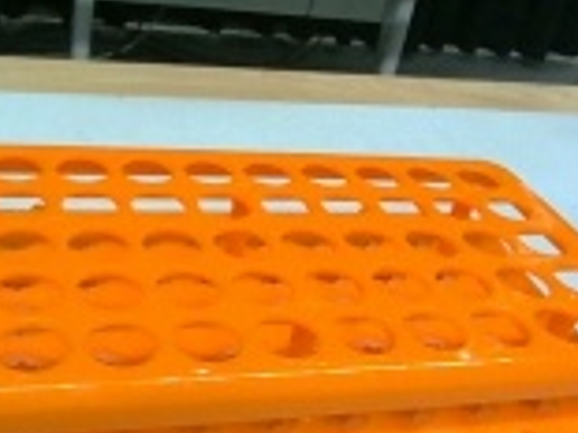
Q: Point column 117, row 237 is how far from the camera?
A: approx. 24.6 cm
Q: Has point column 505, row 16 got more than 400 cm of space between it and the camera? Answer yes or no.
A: no
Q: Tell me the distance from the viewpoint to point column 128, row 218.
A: approx. 25.5 cm
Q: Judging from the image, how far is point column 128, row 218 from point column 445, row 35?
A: approx. 245.9 cm
